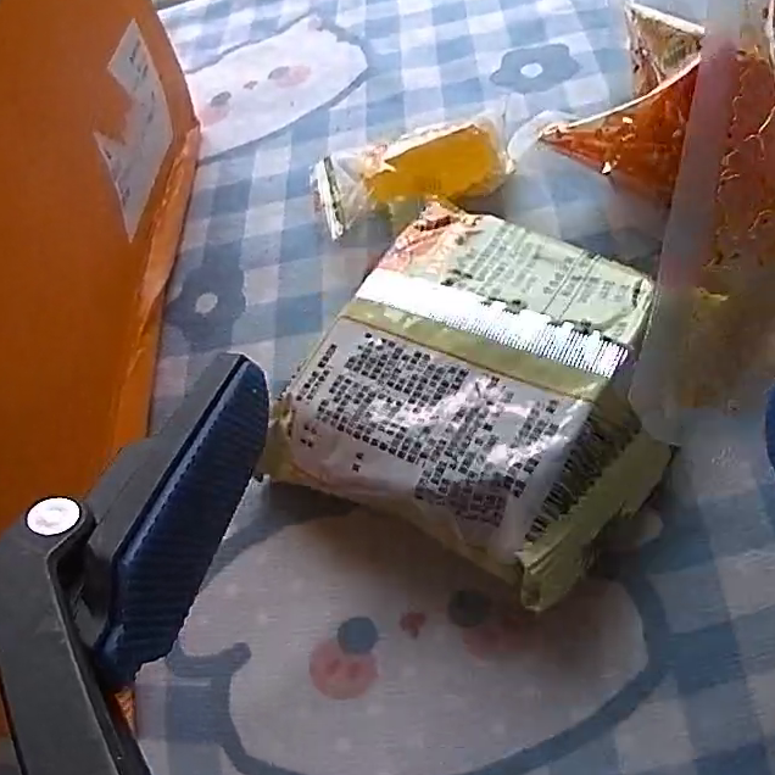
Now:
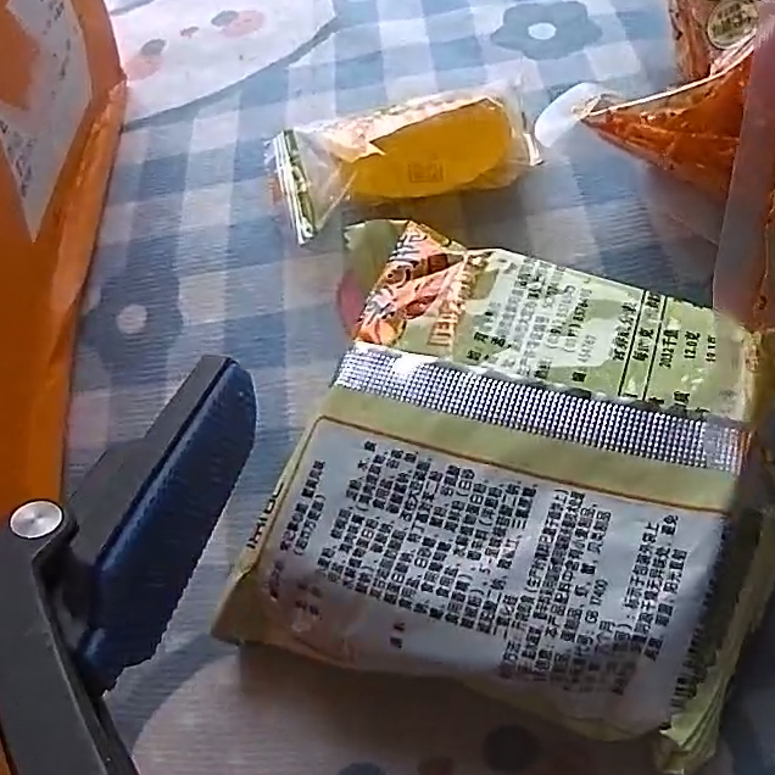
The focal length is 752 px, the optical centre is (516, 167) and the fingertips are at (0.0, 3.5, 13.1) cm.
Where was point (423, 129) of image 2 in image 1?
[425, 150]
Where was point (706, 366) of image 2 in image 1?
[611, 304]
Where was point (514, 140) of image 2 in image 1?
[496, 157]
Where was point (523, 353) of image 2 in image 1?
[483, 284]
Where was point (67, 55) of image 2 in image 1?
[153, 104]
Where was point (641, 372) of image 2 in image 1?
[562, 304]
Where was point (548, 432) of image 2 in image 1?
[485, 336]
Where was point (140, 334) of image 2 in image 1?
[212, 314]
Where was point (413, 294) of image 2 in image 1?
[420, 241]
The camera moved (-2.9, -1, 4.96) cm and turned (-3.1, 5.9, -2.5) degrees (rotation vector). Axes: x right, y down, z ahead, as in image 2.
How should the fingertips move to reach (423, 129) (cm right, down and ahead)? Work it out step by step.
Same point in image 1: (425, 150)
Lens distortion: small
Corrected for the turn = (425, 150) rotated by (3.1, -5.9, 2.5) degrees = (347, 103)
Parallax in x = 347 − 423 = -76 px
Pixels from centre = 347 − 516 = -169 px
Depth = (focal length × move right − pixels from centre × move ahead) ÷ parallax = (752 × (-2.9) − (-169) × 4.96) ÷ (-76) = (-2180.8 − (-838.24)) ÷ (-76) = -1342.56 ÷ (-76) = 17.7 cm
Right of the camera = (x − centre x) × depth ÷ focal length = (423 − 516) × 17.7 ÷ 752 = -2.2 cm
Down from the camera = (y − centre y) × depth ÷ focal length = (129 − 167) × 17.7 ÷ 752 = -0.9 cm
Offset = (right, down, depth) − fingertips = (-2.2, -0.9, 17.7) − (0.0, 3.5, 13.1) = (-2.2, -4.4, 4.6) cm
Between the fingers? no
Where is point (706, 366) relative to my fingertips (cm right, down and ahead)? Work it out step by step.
Same point in image 1: (611, 304)
Lens distortion: small
Corrected for the turn = (611, 304) rotated by (3.1, -5.9, 2.5) degrees = (528, 264)
Parallax in x = 528 − 706 = -178 px
Pixels from centre = 528 − 516 = 12 px
Depth = (focal length × move right − pixels from centre × move ahead) ÷ parallax = (752 × (-2.9) − 12 × 4.96) ÷ (-178) = (-2180.8 − 59.52) ÷ (-178) = -2240.32 ÷ (-178) = 12.6 cm
Right of the camera ≈ 3.3 cm
Down from the camera ≈ 3.5 cm
Offset = (right, down, depth) − fingertips = (3.3, 3.5, 12.6) − (0.0, 3.5, 13.1) = (3.3, 0.0, -0.5) cm
Between the fingers? maybe
